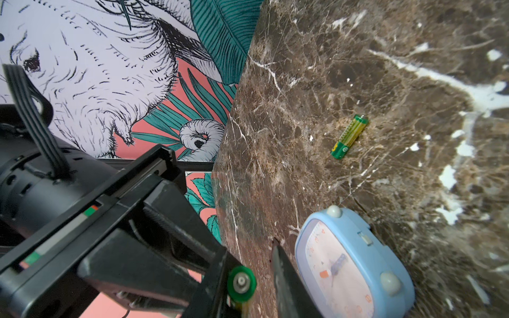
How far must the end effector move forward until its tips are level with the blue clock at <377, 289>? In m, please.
Roughly 0.008m
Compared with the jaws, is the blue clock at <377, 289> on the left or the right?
Right
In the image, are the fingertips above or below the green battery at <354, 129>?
Below
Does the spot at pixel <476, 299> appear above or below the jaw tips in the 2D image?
Below
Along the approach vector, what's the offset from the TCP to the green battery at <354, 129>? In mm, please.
Roughly 111mm
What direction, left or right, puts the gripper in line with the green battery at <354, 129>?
Right
